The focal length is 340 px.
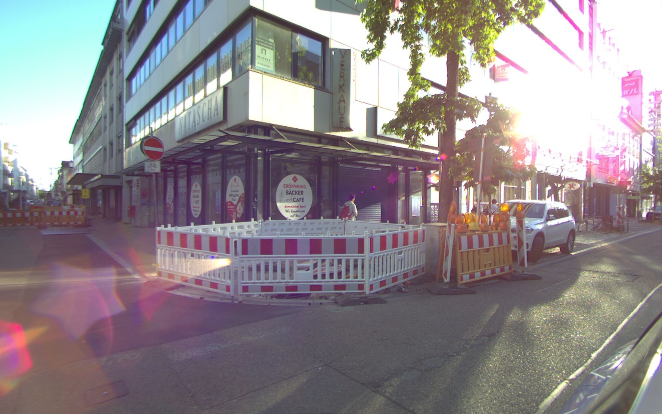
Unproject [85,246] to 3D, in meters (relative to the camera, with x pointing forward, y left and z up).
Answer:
(12.53, 8.83, -1.54)

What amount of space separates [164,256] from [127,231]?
1374 cm

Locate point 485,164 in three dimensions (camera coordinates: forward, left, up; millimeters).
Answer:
(7103, -3300, 777)

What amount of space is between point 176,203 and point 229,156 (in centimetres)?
605

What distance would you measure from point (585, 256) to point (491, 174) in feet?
17.0

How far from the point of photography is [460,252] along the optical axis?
20.8ft

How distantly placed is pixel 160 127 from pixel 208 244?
12.8m

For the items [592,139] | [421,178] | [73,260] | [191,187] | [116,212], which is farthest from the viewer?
[592,139]

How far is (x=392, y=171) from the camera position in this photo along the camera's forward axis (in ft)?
45.8

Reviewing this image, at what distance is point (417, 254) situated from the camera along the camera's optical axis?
6825 mm

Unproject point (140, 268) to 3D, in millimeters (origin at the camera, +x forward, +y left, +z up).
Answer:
(8194, 4452, -1510)

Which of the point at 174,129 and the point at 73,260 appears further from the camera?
the point at 174,129

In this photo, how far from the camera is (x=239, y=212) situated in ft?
35.4

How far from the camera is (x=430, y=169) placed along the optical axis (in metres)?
15.3

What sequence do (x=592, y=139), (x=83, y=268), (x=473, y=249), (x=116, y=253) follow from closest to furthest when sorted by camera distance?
1. (x=473, y=249)
2. (x=83, y=268)
3. (x=116, y=253)
4. (x=592, y=139)

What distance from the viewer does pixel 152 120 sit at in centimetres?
1832

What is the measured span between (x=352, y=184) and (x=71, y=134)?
71.0m

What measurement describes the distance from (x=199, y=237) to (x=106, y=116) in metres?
32.2

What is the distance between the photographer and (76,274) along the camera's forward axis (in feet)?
24.3

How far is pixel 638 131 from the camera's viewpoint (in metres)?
44.6

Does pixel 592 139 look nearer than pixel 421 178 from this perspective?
No

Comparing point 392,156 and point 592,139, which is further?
point 592,139

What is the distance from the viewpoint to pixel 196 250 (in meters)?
6.00
